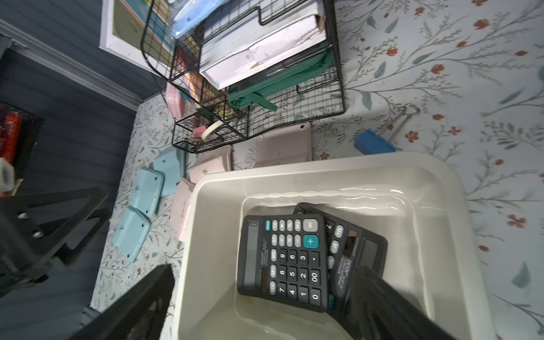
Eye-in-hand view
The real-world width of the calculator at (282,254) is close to 14.4 centimeters.
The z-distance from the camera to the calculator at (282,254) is 29.8 centimeters.
